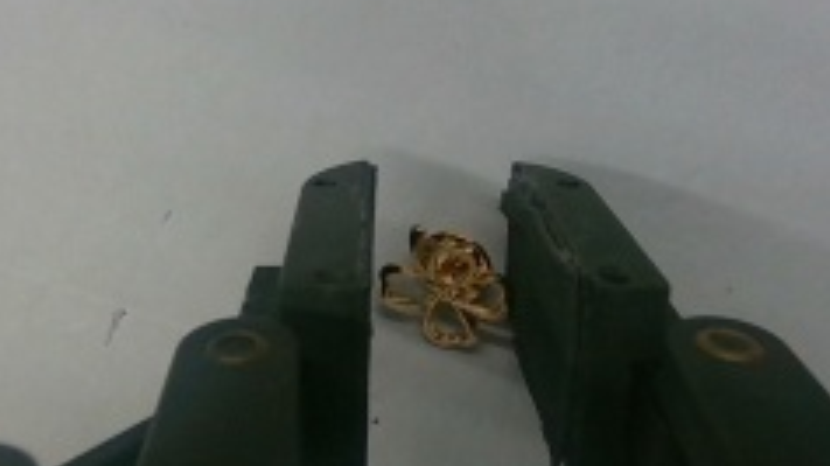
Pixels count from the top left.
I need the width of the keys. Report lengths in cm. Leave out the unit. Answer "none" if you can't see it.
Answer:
none
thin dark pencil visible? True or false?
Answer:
false
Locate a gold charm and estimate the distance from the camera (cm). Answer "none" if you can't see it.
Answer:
column 443, row 285, 10.8cm
